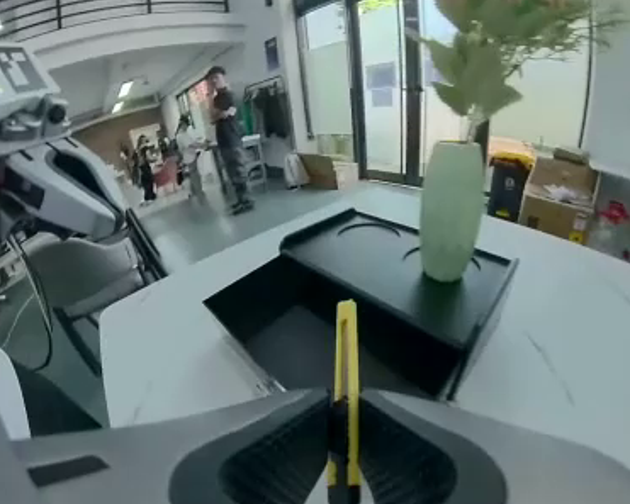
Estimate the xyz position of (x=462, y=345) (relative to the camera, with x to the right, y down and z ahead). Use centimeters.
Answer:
(10.6, 6.8, 15.9)

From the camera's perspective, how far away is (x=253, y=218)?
278.6 cm

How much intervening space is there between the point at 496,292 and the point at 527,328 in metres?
0.112

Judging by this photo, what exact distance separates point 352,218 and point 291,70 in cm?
386.2

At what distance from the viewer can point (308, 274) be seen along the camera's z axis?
0.291 metres

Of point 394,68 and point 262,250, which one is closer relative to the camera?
point 262,250

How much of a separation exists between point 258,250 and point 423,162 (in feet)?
9.555

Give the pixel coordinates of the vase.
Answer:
(454,212)

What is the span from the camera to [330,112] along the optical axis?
343.5cm

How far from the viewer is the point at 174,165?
4.549 metres

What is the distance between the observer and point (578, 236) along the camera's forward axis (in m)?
1.160

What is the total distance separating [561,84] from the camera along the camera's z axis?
1438 millimetres

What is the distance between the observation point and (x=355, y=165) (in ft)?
11.051

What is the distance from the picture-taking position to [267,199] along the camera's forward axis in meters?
3.266

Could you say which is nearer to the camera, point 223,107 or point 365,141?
point 223,107

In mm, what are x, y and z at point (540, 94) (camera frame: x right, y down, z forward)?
(2009, -1509, 1619)

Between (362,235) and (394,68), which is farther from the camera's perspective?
(394,68)

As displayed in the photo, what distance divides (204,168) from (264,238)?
4391 mm

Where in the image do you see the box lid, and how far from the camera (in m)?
(379, 255), 0.283 m
